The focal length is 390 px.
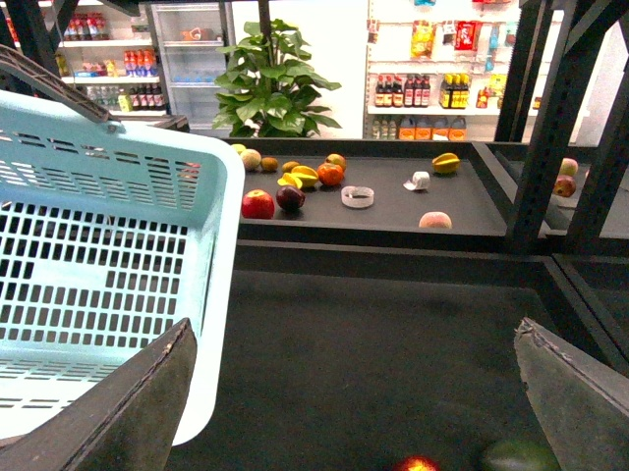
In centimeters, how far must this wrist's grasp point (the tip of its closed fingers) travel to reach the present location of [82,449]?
6.0

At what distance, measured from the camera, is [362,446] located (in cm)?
53.2

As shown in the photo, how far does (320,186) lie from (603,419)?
1256 millimetres

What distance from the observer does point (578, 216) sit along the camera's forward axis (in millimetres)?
801

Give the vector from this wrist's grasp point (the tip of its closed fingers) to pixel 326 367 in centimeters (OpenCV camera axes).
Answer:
(1.2, 18.9, 54.8)

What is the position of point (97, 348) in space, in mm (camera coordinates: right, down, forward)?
(-265, 133, 473)

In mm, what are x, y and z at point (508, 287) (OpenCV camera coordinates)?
(395, 96, 794)

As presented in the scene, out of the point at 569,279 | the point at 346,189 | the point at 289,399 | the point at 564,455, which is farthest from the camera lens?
the point at 346,189

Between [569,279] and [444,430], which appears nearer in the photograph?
[444,430]

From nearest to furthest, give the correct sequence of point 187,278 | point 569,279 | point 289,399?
point 187,278 < point 289,399 < point 569,279

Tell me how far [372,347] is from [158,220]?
41.2 cm

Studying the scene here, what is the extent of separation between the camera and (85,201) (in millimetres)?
464

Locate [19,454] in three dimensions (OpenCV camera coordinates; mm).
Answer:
(-47, 34, 62)

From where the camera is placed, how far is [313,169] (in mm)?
1423

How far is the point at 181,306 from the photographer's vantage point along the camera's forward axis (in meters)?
0.492

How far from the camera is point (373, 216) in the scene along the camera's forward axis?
1.110 meters

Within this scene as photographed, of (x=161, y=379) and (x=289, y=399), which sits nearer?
(x=161, y=379)

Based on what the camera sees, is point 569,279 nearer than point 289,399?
No

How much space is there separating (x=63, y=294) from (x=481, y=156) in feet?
4.194

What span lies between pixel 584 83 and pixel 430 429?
0.609 meters

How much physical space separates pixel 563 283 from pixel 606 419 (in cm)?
77.7

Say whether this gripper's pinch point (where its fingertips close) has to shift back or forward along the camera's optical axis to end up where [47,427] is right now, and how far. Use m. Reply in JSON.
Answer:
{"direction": "back", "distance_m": 0.034}

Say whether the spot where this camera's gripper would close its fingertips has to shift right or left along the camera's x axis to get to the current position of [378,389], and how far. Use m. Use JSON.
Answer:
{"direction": "right", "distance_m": 0.092}

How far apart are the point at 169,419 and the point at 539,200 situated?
84.4 cm

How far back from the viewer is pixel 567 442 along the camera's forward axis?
0.263 feet

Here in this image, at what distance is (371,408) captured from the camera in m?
0.581

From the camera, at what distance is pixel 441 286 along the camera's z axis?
2.654ft
